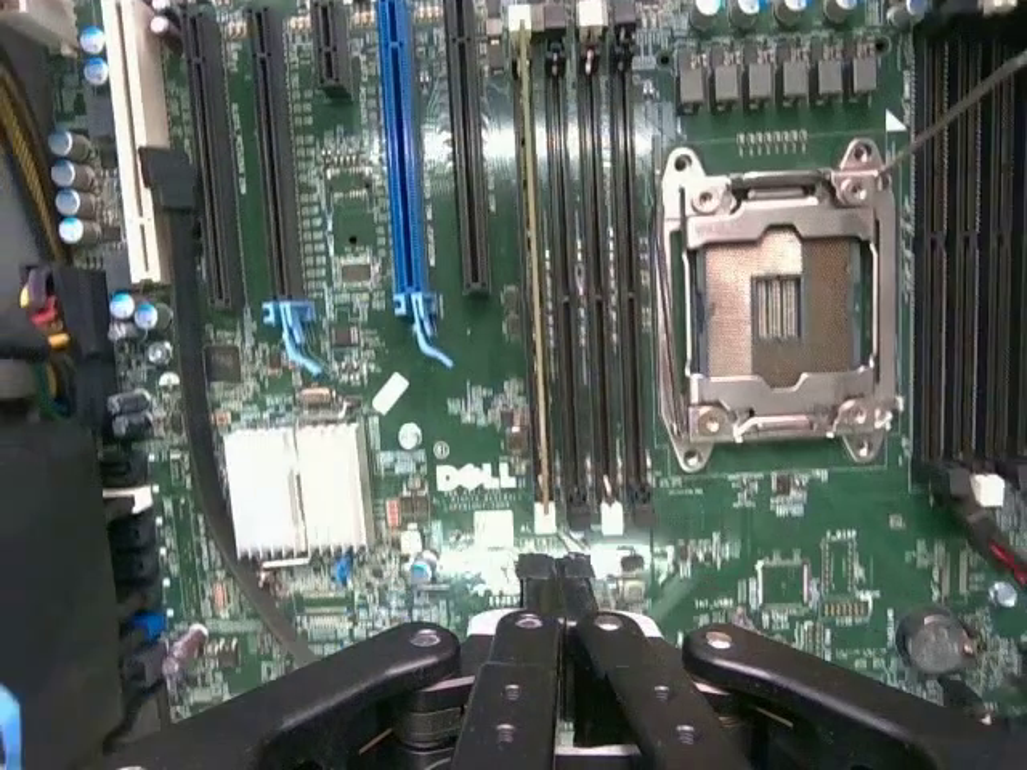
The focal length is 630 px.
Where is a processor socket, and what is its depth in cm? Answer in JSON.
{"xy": [787, 340], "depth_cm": 20.2}
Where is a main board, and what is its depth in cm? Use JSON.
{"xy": [557, 271], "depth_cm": 20.3}
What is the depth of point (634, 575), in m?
0.21
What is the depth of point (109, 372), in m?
0.21
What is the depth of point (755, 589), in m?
0.21
